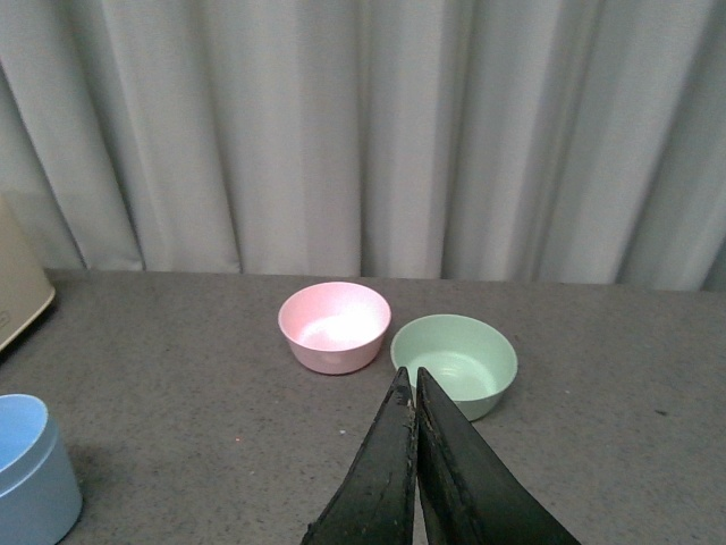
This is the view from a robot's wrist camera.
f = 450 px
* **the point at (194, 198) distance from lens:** 57.9 cm
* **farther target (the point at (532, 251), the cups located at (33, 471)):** the point at (532, 251)
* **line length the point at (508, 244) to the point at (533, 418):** 26.1 cm
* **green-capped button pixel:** no green-capped button in this image
